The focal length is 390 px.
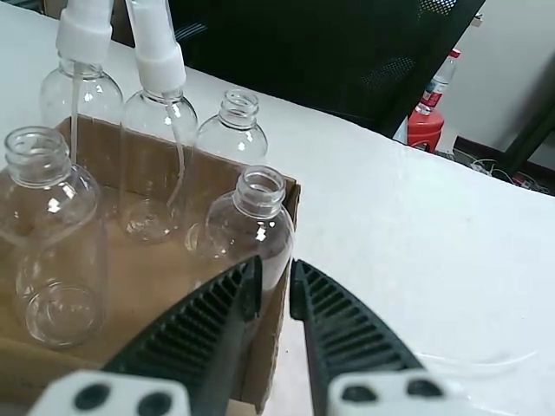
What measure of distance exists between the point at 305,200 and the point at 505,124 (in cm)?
225.8

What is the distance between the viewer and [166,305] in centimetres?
22.2

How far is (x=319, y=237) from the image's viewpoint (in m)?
0.301

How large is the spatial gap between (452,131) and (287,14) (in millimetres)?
1977

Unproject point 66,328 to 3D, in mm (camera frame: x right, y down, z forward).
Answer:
(-106, 58, 189)

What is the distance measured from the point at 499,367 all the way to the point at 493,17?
204.3 centimetres

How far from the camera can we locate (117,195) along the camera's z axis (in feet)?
0.843

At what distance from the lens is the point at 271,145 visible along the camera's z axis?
0.378 m

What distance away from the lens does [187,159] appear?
22.1cm

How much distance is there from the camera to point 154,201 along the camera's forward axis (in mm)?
258

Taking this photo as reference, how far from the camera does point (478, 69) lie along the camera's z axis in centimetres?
198.9

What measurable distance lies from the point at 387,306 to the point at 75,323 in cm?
19.0

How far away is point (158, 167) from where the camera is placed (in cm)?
23.1

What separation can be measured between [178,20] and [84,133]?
0.428 m

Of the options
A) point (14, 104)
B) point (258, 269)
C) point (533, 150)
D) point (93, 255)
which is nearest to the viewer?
point (258, 269)

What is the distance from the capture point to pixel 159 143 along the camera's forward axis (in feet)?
0.693

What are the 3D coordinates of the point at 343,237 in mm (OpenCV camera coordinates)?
(46, 23, 309)

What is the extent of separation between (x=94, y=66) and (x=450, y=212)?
0.321 metres

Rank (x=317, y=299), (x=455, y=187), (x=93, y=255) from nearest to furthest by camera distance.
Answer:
(x=317, y=299)
(x=93, y=255)
(x=455, y=187)

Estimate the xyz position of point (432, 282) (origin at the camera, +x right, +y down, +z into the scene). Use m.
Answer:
(0.112, 0.056, 0.300)

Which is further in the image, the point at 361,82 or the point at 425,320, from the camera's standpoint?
the point at 361,82

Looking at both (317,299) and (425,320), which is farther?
(425,320)

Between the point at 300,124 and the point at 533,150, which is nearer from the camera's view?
the point at 300,124
